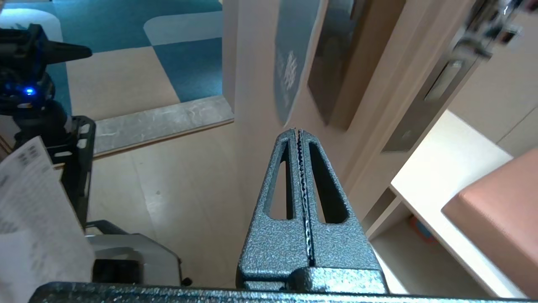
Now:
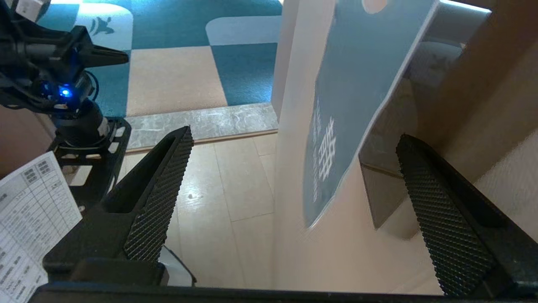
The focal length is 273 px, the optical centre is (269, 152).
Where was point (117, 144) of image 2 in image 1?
[84, 140]
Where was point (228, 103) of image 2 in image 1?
[181, 100]
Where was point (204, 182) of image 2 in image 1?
[169, 177]
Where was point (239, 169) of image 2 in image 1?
[202, 160]
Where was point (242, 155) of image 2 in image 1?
[203, 147]
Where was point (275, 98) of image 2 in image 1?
[227, 89]
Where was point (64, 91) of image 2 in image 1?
[28, 90]
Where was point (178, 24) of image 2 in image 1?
[113, 26]
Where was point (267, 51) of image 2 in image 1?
[211, 47]
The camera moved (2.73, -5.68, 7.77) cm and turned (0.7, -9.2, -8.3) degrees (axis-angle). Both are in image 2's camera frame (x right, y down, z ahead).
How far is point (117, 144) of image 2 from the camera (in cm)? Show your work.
Same point in image 1: (84, 140)
Lens distortion: small
Corrected for the turn = (84, 140) rotated by (-0.7, 9.2, 8.3) degrees = (145, 123)
Parallax in x = 145 - 117 = 28 px
Pixels from centre = 145 - 269 = -124 px
Depth = (focal length × move right - pixels from centre × move ahead) / parallax = (273 × 2.73 - (-124) × 7.77) / 28 = (745.29 - (-963.48)) / 28 = 1708.77 / 28 = 61.0 cm
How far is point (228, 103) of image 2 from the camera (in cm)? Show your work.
Same point in image 1: (181, 100)
Lens distortion: small
Corrected for the turn = (181, 100) rotated by (-0.7, 9.2, 8.3) degrees = (235, 97)
Parallax in x = 235 - 228 = 7 px, too small to triangulate
Depth ≈ 156.4 cm
